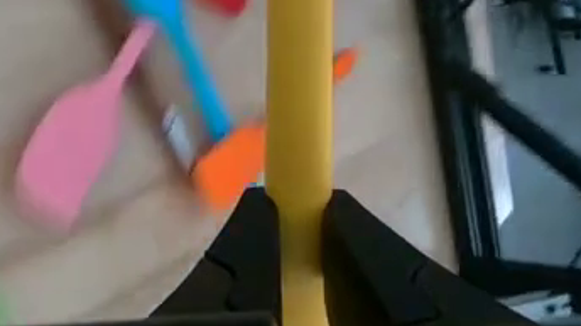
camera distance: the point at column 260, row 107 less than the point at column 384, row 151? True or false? True
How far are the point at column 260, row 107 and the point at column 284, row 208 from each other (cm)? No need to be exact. Approx. 28 centimeters
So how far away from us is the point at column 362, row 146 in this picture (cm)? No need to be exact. Approx. 47 centimeters
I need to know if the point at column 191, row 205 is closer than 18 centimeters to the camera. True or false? False
